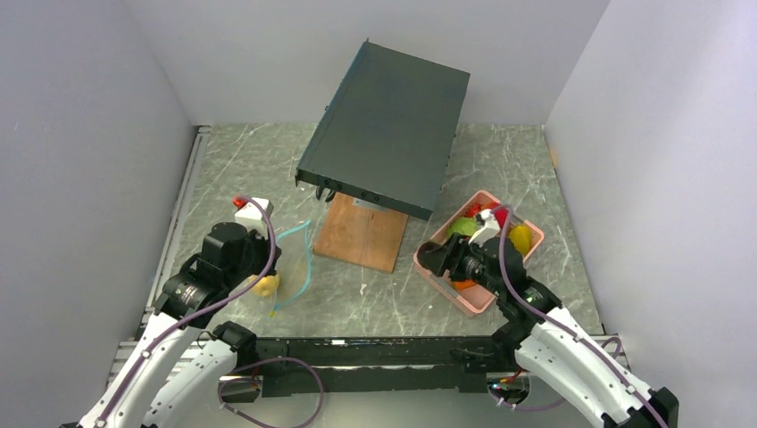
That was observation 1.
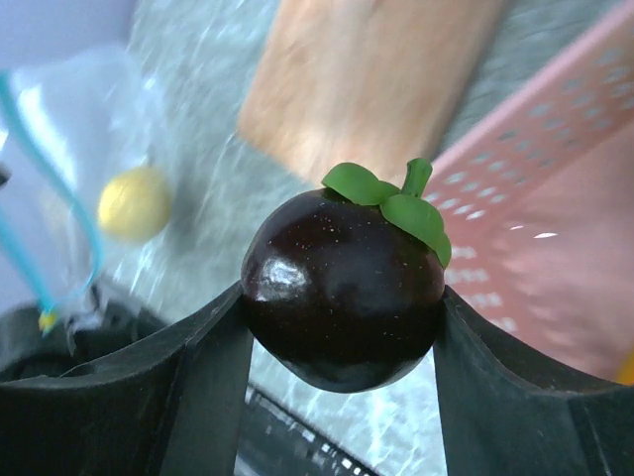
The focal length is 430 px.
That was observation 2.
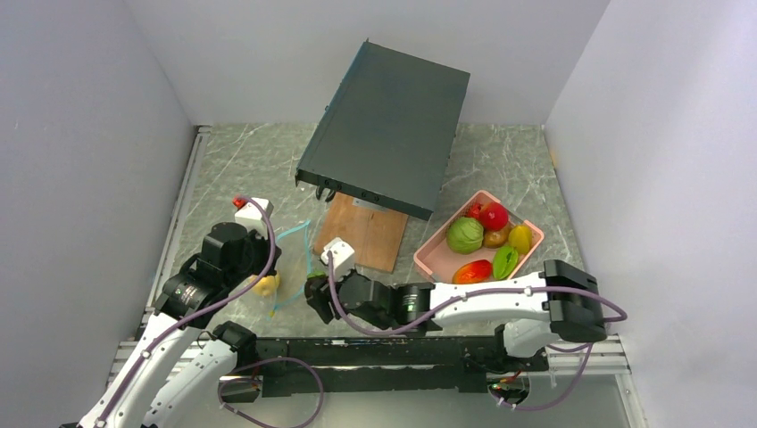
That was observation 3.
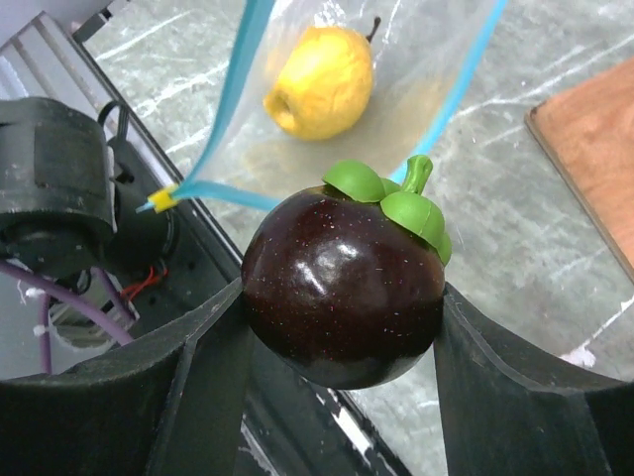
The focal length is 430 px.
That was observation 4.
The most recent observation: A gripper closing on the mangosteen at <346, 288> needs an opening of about 5.8cm.
